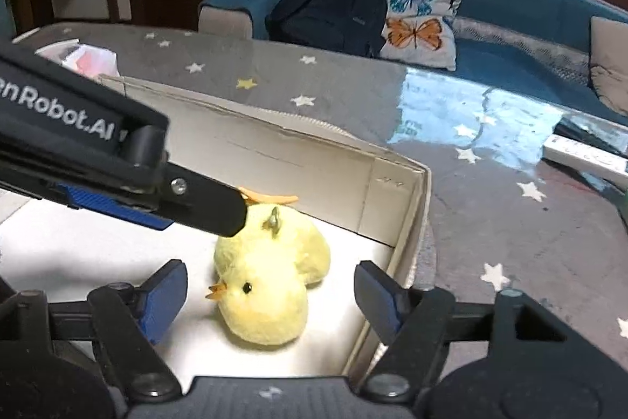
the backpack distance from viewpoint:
50 inches.
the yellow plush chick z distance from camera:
8 inches.
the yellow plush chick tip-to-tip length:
3 inches.
